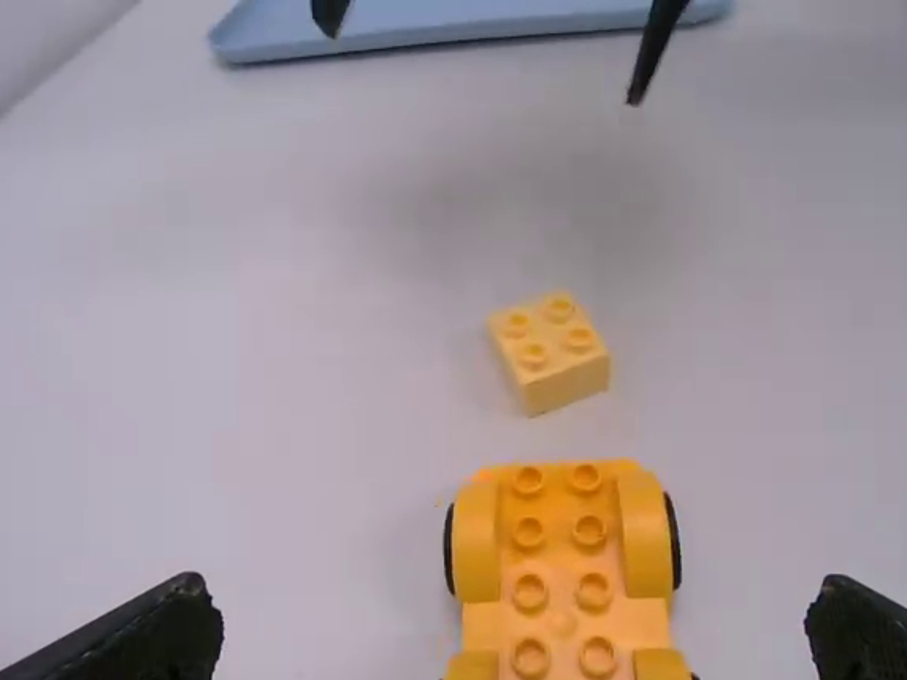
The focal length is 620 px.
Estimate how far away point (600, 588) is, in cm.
15.6
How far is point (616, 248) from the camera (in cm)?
27.1
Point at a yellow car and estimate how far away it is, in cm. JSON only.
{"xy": [562, 553], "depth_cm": 16.3}
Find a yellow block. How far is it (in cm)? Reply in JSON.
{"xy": [554, 355], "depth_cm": 20.9}
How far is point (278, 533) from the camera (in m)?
0.20
